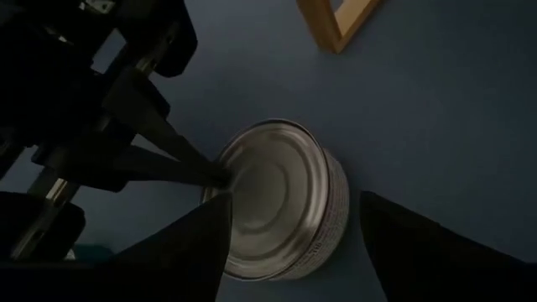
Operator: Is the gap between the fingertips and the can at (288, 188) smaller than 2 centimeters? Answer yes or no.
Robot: No.
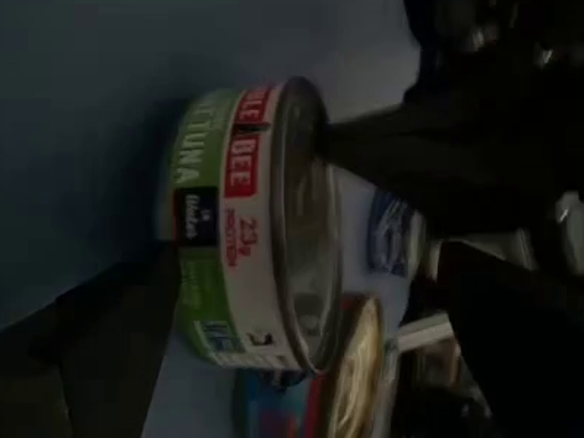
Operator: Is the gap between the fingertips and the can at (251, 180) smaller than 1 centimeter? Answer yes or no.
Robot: No.
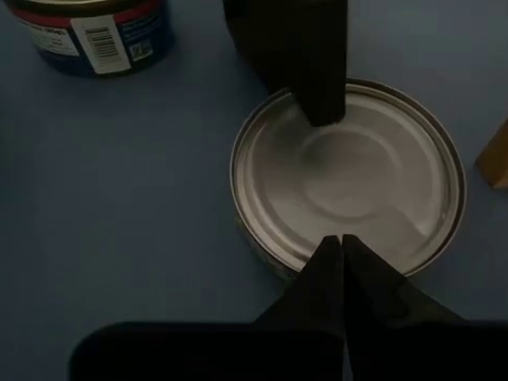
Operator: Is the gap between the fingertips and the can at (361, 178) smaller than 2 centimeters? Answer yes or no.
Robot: No.
